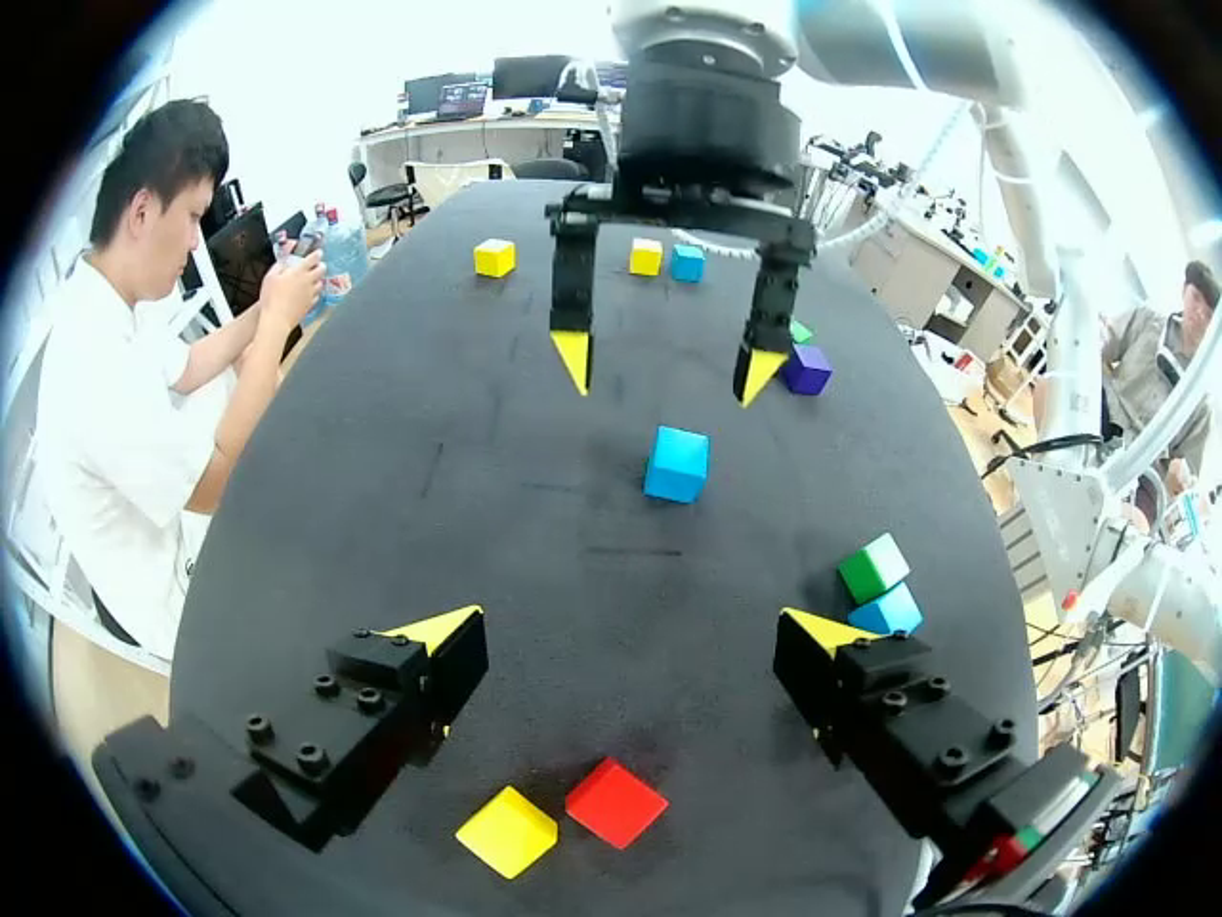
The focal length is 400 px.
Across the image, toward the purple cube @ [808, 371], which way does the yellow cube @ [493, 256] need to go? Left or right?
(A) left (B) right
B

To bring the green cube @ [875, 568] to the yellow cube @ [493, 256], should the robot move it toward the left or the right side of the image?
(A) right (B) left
B

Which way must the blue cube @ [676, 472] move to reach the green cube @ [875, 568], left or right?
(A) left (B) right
B

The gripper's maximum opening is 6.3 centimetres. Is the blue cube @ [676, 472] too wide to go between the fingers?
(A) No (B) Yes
A

